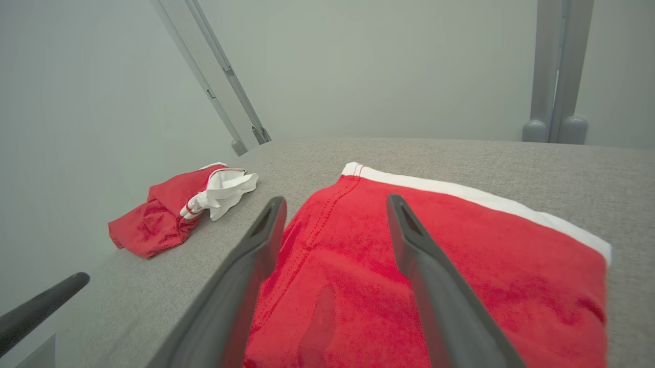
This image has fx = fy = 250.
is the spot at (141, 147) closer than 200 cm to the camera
yes
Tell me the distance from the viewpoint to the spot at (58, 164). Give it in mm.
695 mm
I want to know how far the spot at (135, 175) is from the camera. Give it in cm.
84 cm
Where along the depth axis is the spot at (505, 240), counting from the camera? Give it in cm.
12 cm
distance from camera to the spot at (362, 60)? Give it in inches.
26 in
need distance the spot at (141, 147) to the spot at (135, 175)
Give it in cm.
10 cm
